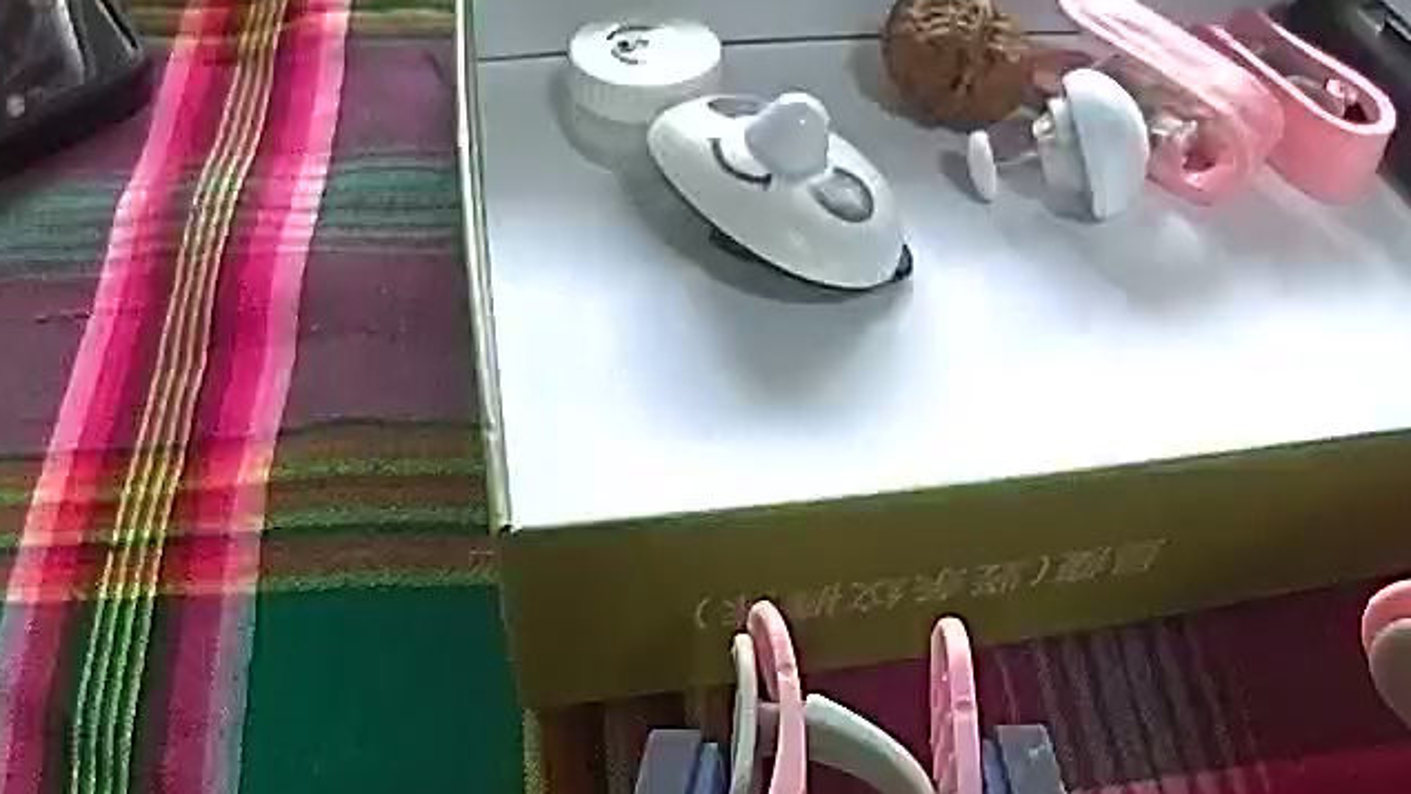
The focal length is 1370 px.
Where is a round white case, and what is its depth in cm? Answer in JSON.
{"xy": [776, 196], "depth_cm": 20.2}
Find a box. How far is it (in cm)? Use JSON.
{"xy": [1287, 521], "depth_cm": 17.1}
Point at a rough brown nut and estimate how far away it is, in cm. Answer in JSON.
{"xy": [956, 52], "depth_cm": 23.7}
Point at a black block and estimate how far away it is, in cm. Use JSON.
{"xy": [1401, 81], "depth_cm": 25.5}
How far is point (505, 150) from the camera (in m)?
0.235
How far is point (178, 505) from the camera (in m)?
0.180
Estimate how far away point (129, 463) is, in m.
0.184
